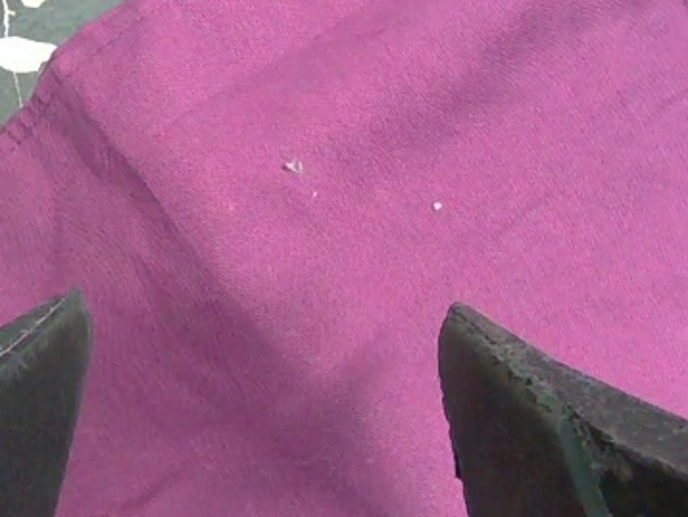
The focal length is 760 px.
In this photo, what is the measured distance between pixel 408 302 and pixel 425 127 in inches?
2.13

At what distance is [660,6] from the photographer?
0.256m

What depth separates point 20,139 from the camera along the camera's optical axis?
0.738ft

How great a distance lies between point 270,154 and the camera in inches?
8.46

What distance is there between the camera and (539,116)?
0.811ft

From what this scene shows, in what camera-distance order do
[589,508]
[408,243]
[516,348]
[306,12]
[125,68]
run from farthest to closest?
[408,243]
[306,12]
[125,68]
[516,348]
[589,508]

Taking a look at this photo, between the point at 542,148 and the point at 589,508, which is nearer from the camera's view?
the point at 589,508

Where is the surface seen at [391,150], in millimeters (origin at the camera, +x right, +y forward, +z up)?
(14, 231, 33)

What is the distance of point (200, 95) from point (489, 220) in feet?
0.327

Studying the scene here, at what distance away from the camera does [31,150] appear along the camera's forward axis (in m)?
0.223

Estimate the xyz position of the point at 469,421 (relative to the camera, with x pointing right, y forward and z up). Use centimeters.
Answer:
(2.1, 13.2, -2.8)

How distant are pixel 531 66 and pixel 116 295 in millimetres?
151

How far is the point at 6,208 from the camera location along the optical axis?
0.226 m

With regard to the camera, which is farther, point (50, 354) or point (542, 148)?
point (542, 148)

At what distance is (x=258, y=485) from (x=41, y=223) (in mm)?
107

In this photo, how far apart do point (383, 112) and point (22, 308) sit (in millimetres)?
127

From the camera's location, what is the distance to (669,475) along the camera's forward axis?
71 mm

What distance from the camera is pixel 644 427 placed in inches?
3.53

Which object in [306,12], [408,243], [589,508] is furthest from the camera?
[408,243]

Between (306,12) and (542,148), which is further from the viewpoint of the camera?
(542,148)

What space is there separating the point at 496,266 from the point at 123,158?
12.0 centimetres

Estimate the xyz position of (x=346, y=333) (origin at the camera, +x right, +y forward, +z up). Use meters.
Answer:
(0.000, 0.231, -0.022)

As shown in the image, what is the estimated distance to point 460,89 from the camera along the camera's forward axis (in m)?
0.238
